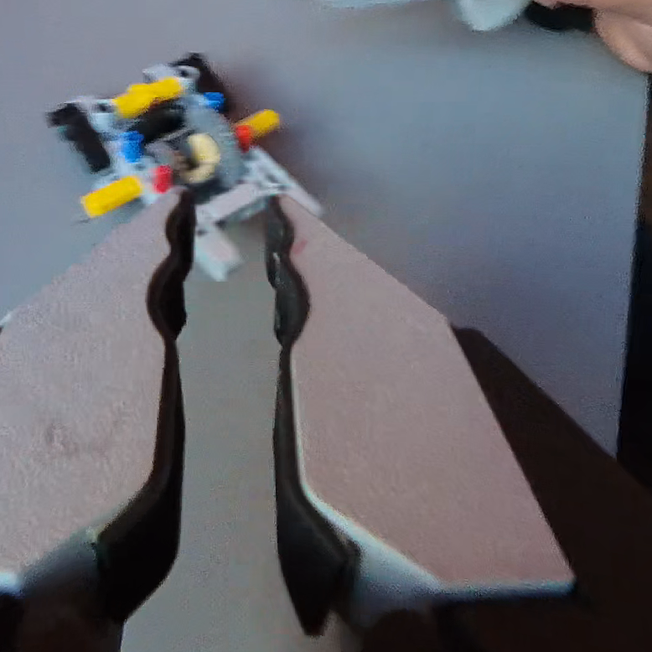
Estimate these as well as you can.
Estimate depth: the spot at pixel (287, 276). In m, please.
About 0.105 meters.
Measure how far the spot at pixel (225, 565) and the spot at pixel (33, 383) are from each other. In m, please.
About 0.122 meters.
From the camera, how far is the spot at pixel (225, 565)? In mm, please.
About 189 millimeters.
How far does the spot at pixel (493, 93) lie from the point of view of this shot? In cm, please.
About 29.4 centimeters.
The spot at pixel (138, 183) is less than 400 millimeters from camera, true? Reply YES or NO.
YES.
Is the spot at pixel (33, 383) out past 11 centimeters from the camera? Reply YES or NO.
NO.
